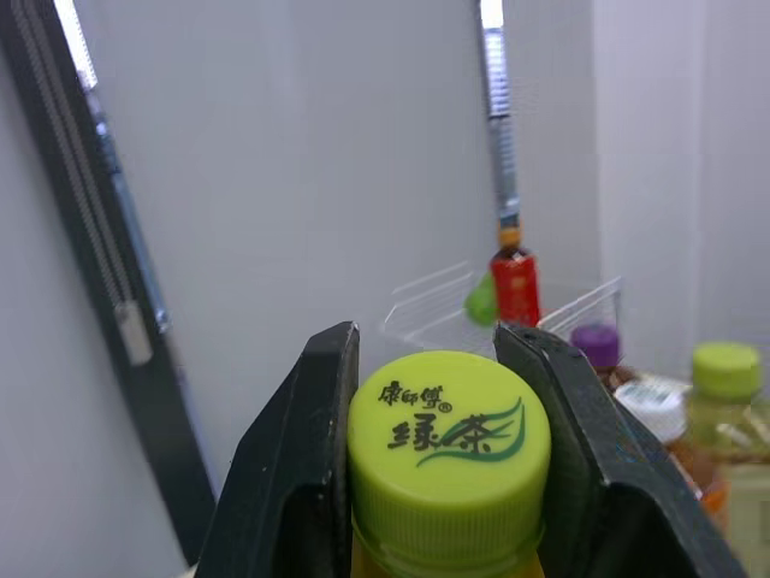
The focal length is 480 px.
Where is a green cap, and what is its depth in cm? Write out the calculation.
Position in the image: (450, 432)
Opposite edges: (350, 464), (548, 464)
Apparent size = 548 - 350 = 198 px
Physical size ≈ 2.7 cm
Depth = focal length × physical size / apparent size = 480 × 2.7 / 198 = 6.5 cm
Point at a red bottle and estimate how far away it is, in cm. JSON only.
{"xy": [514, 265], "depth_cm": 52.7}
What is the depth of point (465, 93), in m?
0.87
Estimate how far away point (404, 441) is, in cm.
6.7
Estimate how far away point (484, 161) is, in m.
0.92
